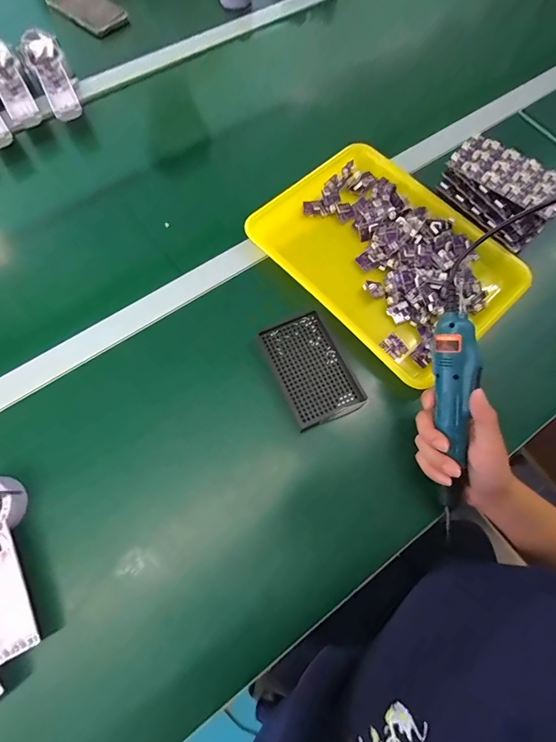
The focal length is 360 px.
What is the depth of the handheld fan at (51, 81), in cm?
57.3
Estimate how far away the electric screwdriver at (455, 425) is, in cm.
36.6
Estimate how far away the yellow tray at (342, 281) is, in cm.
49.9
